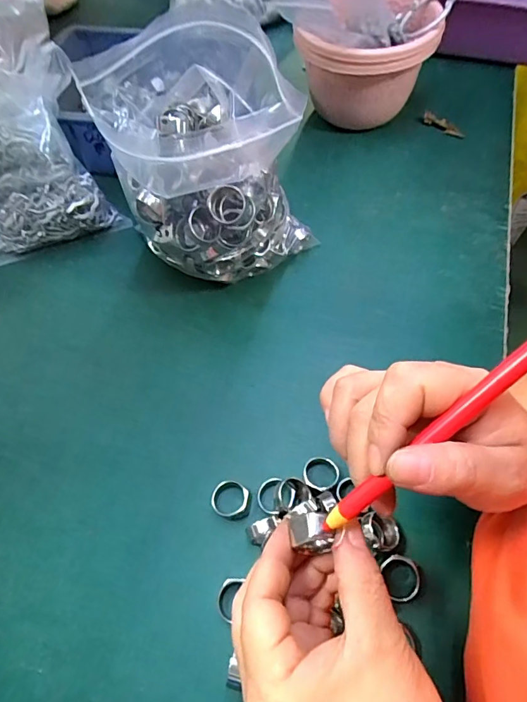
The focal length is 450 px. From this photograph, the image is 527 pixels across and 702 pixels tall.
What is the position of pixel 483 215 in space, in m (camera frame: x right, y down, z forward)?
(0.218, -0.134, 0.449)

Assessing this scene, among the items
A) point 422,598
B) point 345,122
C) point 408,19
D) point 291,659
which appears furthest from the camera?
point 345,122

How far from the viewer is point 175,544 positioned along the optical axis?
306mm

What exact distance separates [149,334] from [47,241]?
0.518 feet

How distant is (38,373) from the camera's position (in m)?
0.387

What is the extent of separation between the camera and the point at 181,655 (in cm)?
27.3

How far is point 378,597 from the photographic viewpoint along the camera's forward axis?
181mm

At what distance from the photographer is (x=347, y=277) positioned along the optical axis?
429 millimetres

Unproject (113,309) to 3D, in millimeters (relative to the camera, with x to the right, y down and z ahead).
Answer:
(-141, -38, 422)

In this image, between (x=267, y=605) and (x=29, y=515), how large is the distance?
0.718 feet

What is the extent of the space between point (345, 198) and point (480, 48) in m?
0.273

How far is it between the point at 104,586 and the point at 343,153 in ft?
1.586

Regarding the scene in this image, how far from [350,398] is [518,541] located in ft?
0.369

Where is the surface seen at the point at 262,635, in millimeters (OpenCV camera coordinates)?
(-1, 113, 173)

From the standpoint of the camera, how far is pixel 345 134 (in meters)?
0.531

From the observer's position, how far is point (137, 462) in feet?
1.107

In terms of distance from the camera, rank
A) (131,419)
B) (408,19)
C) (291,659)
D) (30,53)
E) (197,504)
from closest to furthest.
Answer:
(291,659)
(197,504)
(131,419)
(30,53)
(408,19)

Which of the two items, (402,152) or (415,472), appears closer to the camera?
(415,472)

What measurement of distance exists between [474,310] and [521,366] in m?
0.239

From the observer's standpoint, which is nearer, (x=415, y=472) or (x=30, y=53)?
(x=415, y=472)

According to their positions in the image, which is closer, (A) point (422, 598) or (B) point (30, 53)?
(A) point (422, 598)

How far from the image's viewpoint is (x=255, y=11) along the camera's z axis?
2.186 ft

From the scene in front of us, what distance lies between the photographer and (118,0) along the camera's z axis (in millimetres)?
787
